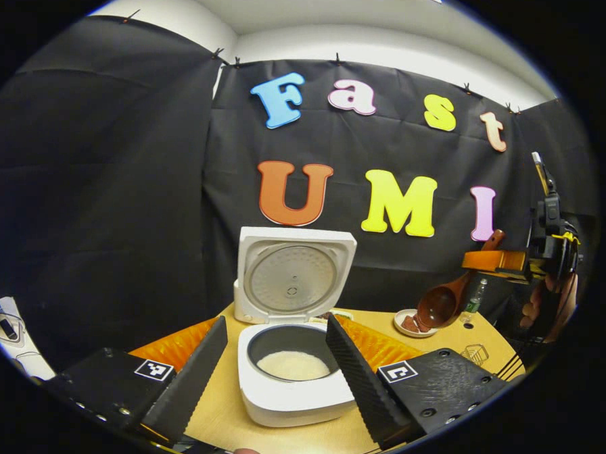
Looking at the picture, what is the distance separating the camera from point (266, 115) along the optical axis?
83.1 centimetres

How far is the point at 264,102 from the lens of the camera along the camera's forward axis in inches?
32.09

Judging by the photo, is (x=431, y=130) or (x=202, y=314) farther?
(x=202, y=314)

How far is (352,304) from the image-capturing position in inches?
33.56

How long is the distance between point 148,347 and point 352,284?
0.849 meters

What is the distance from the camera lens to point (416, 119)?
0.755m

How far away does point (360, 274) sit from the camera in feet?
2.776

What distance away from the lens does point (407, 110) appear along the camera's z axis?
75.4cm

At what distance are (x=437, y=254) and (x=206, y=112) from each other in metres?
1.229

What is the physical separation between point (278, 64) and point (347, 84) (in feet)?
1.229

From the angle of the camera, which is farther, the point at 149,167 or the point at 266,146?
the point at 266,146

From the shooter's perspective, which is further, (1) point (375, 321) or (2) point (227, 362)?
(1) point (375, 321)

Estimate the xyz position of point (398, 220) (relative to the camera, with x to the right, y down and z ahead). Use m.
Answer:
(0.395, -0.029, 0.826)

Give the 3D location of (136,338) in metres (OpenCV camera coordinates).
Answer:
(-0.629, 0.498, 0.537)

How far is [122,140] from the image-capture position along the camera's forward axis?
45.4cm

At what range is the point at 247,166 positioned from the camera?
0.853m

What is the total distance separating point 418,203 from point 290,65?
0.957m
